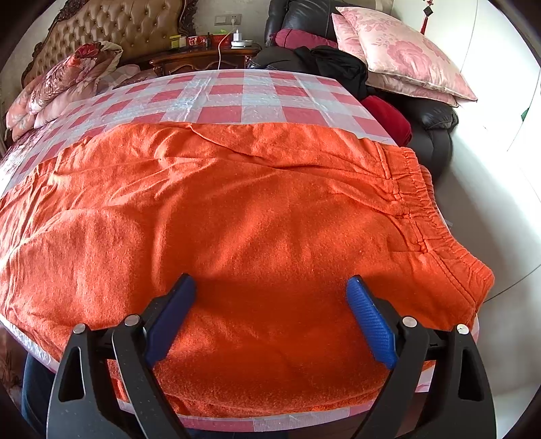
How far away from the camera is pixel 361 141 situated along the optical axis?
0.160 m

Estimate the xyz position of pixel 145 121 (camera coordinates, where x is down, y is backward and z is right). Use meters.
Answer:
(-0.143, -0.226, -0.176)

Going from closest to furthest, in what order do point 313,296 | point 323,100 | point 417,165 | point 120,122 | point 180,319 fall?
1. point 180,319
2. point 313,296
3. point 417,165
4. point 120,122
5. point 323,100

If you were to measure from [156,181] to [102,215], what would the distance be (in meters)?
0.050

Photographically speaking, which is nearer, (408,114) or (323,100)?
(323,100)

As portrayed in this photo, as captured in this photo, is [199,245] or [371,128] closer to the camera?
[199,245]

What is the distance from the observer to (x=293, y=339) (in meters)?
0.091

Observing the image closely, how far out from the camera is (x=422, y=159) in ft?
2.035

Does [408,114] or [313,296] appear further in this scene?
[408,114]

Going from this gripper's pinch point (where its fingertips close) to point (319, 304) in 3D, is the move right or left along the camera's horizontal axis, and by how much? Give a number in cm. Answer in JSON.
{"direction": "right", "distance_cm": 2.4}

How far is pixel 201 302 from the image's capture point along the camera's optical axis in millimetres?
99

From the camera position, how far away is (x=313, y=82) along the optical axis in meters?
0.370

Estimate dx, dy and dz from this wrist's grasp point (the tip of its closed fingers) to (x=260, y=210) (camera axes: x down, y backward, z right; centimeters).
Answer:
(-4.5, 0.0, -0.8)

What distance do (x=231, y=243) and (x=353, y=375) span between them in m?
0.099

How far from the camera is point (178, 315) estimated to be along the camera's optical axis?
0.273ft

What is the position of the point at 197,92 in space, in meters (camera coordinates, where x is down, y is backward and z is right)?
(-0.225, -0.289, -0.127)

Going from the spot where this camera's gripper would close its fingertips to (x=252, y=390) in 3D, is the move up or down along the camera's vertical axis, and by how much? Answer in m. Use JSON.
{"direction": "down", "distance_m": 0.041}

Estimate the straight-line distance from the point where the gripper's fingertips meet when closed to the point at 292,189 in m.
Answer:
0.063

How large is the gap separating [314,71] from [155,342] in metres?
0.771

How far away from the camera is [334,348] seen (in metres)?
0.088

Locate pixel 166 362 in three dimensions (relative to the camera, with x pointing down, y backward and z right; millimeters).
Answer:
(68, -76, -52)

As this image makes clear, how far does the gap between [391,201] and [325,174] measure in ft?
0.188

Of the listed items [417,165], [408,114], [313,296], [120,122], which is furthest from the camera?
[408,114]

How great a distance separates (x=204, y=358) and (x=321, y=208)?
4.49 inches

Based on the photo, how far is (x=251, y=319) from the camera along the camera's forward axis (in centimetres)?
9.6

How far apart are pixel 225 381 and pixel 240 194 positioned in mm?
111

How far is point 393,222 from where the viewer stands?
133 millimetres
